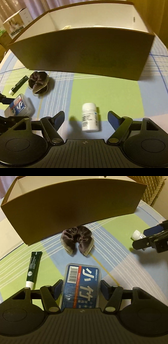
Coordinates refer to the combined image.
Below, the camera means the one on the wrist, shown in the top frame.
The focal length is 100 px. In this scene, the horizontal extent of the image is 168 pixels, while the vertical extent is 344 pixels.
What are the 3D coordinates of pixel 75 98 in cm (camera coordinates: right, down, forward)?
(-1.8, 3.0, 20.1)

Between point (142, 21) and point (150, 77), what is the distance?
0.13 metres

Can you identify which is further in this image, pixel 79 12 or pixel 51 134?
pixel 79 12

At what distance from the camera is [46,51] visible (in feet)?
0.63

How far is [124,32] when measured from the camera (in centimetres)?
10.9

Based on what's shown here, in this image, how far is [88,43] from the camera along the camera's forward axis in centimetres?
14.6

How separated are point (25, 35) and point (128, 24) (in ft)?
1.20

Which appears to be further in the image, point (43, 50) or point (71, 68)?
point (71, 68)

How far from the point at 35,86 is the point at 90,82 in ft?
0.41

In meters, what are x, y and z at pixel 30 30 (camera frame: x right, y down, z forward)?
(-0.188, -0.192, 0.263)

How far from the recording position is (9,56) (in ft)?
1.35

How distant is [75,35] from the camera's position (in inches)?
5.42

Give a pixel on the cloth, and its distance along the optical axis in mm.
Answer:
[38, 81], 204 mm

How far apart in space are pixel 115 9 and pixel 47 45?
271 millimetres

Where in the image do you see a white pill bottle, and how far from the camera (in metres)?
(90,117), 0.137 metres

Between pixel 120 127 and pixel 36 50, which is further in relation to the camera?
pixel 36 50

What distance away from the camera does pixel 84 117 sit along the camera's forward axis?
139 mm

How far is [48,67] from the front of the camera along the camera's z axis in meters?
0.25

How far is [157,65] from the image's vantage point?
201 mm
